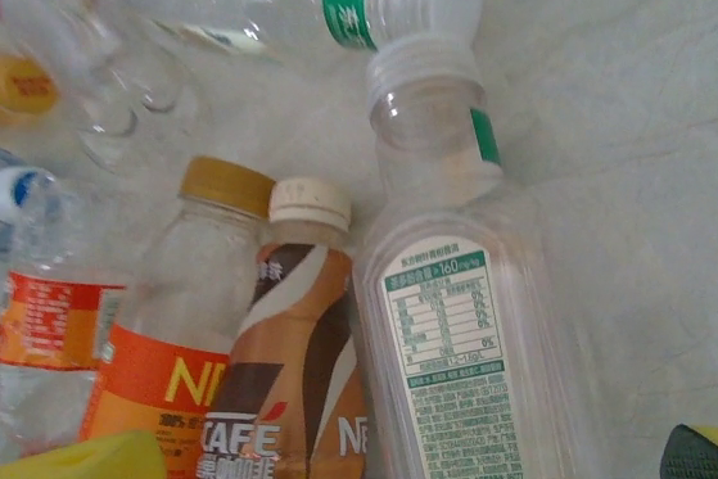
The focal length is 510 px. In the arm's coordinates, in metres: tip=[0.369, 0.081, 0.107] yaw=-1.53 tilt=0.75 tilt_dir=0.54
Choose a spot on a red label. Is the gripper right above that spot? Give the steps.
Red label: pixel (156, 385)
Spot straight below the gripper: (472, 428)
Offset right in the picture ≈ -0.119 m
Offset up in the picture ≈ 0.009 m
Picture right, in the arm's axes = (cos(yaw), sin(yaw)) = (cos(-1.53), sin(-1.53)) = (0.041, -0.999)
Picture up, in the arm's axes = (-sin(yaw), cos(yaw)) = (0.999, 0.041)
Move = offset right × picture right + offset up × picture up = -0.119 × (0.041, -0.999) + 0.009 × (0.999, 0.041) = (0.004, 0.119) m
New position = tip + move = (0.369, 0.081) + (0.004, 0.119) = (0.373, 0.200) m
Length of the move = √(0.004² + 0.119²) = 0.119 m
Lined up (within 0.02 m)? 0.119 ≥ 0.02, so no
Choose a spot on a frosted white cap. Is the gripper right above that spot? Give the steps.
Frosted white cap: pixel (420, 57)
Spot straight below the gripper: (472, 428)
Offset right in the picture ≈ -0.014 m
Offset up in the picture ≈ 0.112 m
Picture right, in the arm's axes = (cos(yaw), sin(yaw)) = (cos(-1.53), sin(-1.53)) = (0.041, -0.999)
Picture up, in the arm's axes = (-sin(yaw), cos(yaw)) = (0.999, 0.041)
Move = offset right × picture right + offset up × picture up = -0.014 × (0.041, -0.999) + 0.112 × (0.999, 0.041) = (0.111, 0.019) m
New position = tip + move = (0.369, 0.081) + (0.111, 0.019) = (0.480, 0.100) m
Length of the move = √(0.111² + 0.019²) = 0.113 m
Lined up (within 0.02 m)? 0.113 ≥ 0.02, so no
